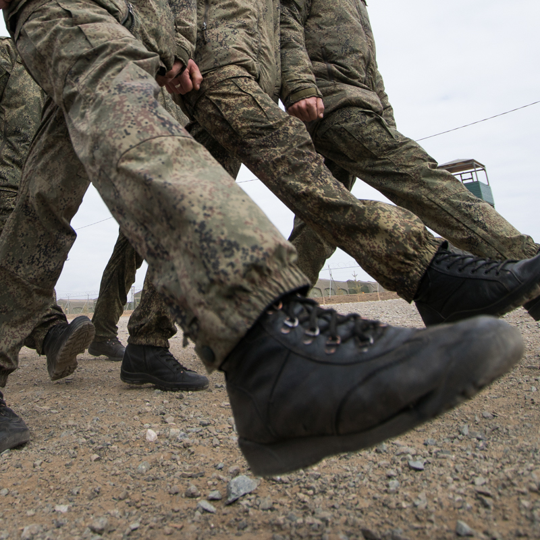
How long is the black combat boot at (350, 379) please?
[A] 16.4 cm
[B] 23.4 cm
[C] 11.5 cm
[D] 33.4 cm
D
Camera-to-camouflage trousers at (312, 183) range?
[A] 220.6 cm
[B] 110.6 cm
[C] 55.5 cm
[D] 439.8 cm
B
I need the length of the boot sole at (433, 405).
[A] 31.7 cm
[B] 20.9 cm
A
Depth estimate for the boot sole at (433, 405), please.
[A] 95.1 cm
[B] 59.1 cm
B
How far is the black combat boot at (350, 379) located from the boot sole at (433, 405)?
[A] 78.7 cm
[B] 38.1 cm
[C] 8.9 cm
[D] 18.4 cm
C
